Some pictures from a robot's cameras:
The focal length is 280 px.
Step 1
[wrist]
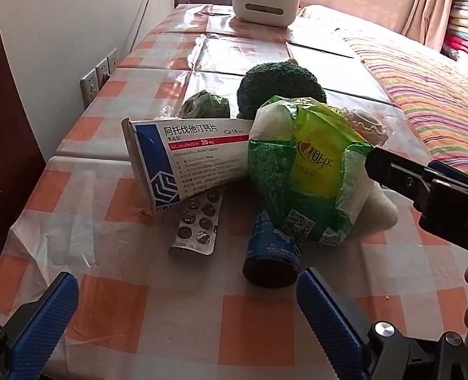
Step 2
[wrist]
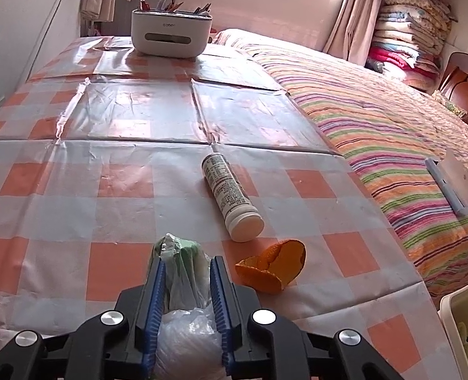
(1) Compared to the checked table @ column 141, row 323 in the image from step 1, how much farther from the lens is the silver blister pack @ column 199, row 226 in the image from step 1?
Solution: 48 millimeters
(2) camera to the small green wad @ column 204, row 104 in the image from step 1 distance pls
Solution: 283 millimeters
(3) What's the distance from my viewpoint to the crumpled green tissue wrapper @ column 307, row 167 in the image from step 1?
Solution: 199 millimeters
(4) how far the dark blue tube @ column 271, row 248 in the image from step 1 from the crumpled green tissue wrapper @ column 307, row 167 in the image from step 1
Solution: 63 millimeters
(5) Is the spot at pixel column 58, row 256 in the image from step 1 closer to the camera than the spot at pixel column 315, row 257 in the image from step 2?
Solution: yep
